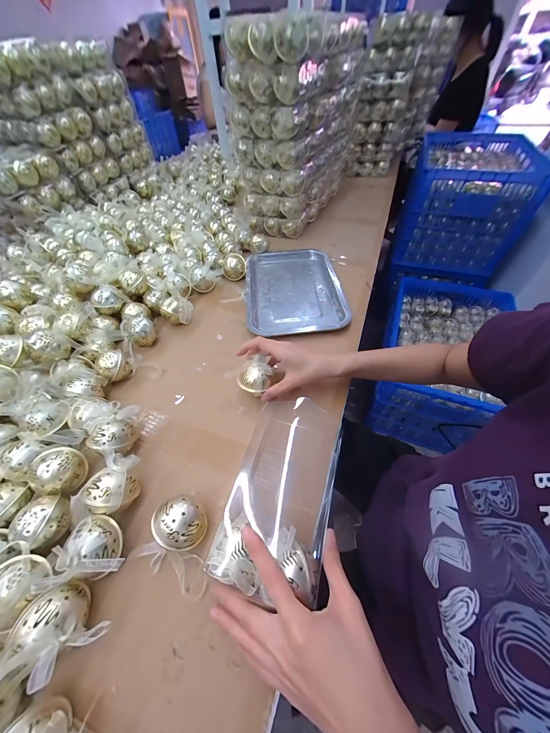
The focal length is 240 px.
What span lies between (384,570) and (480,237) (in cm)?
144.2

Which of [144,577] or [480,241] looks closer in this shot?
[144,577]

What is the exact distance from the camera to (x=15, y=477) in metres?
0.312

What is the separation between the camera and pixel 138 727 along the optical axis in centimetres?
21.3

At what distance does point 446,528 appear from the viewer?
0.243m

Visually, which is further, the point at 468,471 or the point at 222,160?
the point at 222,160

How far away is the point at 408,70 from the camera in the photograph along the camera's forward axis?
87.6cm

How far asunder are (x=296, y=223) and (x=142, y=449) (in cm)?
70.4

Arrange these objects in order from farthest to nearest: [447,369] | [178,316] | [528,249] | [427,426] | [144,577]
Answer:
[528,249] → [427,426] → [178,316] → [447,369] → [144,577]

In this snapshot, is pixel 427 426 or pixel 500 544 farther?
pixel 427 426

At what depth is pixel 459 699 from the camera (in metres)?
0.185

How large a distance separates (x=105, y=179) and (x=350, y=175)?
959 millimetres

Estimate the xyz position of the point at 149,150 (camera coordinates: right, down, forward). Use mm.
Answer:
(-475, -815, 921)

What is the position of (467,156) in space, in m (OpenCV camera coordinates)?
(1.070, -1.169, 1.357)

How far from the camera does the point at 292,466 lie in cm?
33.2

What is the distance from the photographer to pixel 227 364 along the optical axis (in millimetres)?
451

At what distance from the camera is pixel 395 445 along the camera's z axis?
52.0 centimetres

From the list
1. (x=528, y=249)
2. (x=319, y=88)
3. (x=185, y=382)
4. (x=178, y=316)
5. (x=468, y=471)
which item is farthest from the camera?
(x=528, y=249)

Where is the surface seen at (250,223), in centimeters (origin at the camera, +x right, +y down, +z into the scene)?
(-7.6, -44.3, 75.7)

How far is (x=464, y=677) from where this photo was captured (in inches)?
7.10

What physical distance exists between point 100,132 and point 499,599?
128.8 centimetres

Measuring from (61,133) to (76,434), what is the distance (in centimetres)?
88.3

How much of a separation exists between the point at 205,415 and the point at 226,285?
13.79 inches
